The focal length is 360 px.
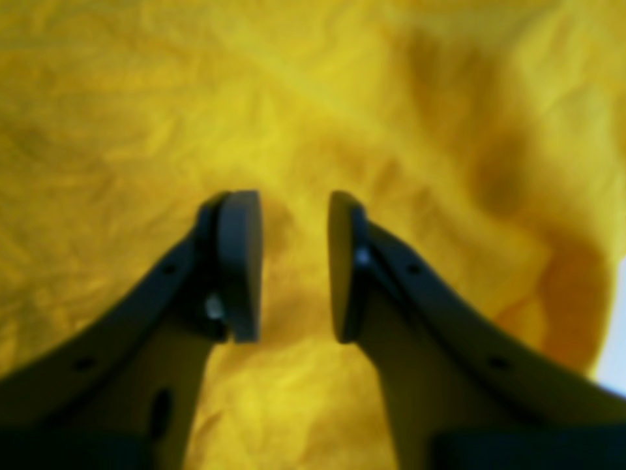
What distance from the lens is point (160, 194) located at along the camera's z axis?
0.582 feet

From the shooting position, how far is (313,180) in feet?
0.576

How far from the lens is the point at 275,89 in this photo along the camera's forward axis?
0.181 metres

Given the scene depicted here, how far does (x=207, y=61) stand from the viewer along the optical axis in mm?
183

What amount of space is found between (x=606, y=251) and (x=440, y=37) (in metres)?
0.124

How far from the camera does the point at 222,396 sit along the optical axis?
6.62 inches

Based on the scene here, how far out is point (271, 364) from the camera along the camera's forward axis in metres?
0.168

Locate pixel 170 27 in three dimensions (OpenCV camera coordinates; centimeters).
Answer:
(-7.4, -10.8, 18.1)

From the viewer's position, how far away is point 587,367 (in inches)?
6.35

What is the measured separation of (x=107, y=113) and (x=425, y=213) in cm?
16.9

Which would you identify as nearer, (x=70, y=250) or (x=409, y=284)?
(x=409, y=284)

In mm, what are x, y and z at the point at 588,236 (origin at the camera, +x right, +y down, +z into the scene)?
(119, 1, 162)

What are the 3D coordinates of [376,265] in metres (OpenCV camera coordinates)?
(0.015, 0.007, 0.087)

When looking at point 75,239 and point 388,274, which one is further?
point 75,239

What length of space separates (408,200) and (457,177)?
0.99 inches

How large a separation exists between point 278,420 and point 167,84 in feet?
0.580

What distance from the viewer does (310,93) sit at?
180 millimetres

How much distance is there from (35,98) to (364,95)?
173mm

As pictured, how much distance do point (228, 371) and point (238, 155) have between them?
106 millimetres

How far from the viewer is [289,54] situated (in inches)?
7.21
